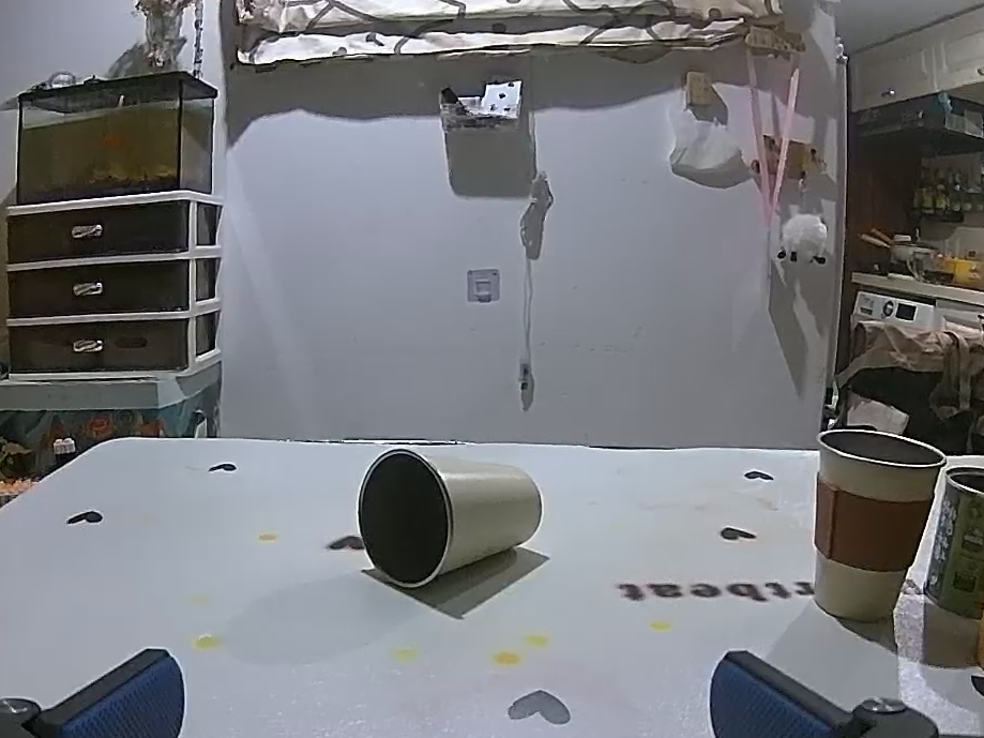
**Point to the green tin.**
column 969, row 555

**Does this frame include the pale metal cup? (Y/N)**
Y.

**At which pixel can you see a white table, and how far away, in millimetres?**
column 257, row 654, 395 millimetres

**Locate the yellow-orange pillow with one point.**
I can't answer that: there isn't a yellow-orange pillow in the photo.

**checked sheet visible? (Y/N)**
N.

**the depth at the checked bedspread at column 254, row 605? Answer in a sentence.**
This image doesn't seem to have a checked bedspread in it.

